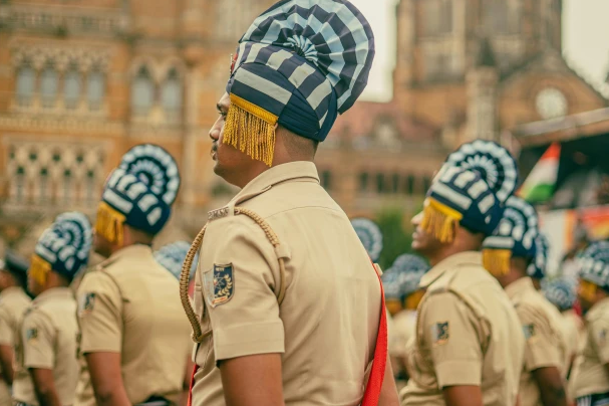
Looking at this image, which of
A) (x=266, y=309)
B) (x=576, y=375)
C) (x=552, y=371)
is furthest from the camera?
(x=576, y=375)

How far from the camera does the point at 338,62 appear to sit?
2723 mm

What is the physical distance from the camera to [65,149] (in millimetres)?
37672

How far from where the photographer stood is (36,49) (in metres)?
37.8

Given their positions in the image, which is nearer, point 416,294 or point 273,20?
point 273,20

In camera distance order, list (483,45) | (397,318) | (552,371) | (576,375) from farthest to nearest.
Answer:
(483,45) → (397,318) → (576,375) → (552,371)

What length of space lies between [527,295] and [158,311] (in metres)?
2.77

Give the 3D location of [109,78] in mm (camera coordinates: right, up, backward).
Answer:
(-8015, 5103, -38242)

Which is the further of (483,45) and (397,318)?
(483,45)

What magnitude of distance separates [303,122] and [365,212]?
42076 millimetres

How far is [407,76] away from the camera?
54.7 m

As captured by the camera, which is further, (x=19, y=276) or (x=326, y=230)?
(x=19, y=276)

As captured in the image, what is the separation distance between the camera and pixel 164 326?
467cm

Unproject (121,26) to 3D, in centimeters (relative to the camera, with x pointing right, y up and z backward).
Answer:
(-749, 723, -3806)

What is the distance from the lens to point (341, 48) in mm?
2724

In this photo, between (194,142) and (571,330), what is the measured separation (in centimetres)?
2816

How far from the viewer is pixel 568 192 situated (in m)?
32.5

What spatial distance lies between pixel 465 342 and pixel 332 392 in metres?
1.84

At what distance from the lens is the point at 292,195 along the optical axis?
266 centimetres

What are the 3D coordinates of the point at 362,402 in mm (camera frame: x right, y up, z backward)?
(164, -561, -2629)

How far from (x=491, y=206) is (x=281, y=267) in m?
2.57

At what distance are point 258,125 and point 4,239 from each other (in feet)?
114

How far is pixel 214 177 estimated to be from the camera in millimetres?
38564
